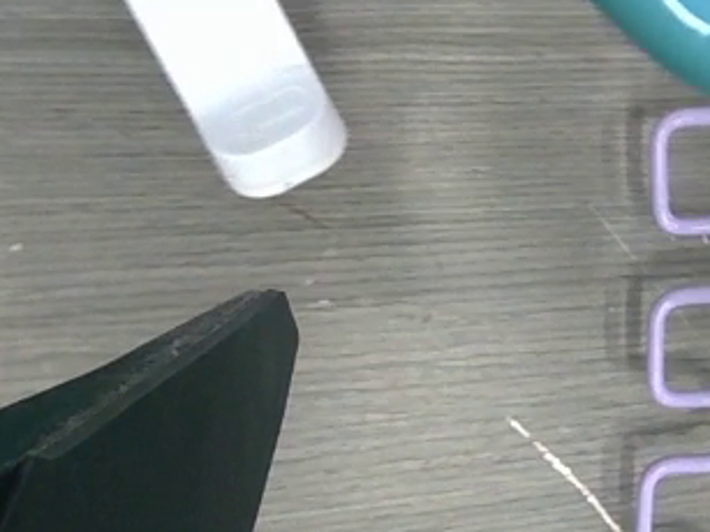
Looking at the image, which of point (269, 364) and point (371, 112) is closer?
point (269, 364)

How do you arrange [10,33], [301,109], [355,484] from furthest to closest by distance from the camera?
1. [355,484]
2. [10,33]
3. [301,109]

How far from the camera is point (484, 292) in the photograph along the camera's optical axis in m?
0.267

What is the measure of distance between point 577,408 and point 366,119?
0.098 m

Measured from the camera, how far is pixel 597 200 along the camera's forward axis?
264 millimetres

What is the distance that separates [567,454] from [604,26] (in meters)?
0.118

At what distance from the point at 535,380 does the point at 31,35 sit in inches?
5.94

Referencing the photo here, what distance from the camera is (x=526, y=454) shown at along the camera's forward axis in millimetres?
276

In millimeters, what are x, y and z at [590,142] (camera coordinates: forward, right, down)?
(261, 63, -33)

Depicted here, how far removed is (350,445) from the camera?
274 mm

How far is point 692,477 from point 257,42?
170 millimetres

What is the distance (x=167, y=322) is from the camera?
266 millimetres

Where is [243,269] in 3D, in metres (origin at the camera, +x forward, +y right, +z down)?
(0.264, -0.026, 0.000)

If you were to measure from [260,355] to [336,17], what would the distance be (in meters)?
0.131

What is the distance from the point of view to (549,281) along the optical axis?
0.268 metres

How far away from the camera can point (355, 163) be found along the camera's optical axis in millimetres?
260

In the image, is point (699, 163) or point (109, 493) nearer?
point (109, 493)

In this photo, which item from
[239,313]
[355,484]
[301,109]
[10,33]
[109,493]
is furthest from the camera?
[355,484]

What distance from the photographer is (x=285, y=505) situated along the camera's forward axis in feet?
0.905

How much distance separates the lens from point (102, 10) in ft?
0.824

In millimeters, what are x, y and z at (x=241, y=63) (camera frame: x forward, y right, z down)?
(233, -24, -45)

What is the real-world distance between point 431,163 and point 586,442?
9.0cm
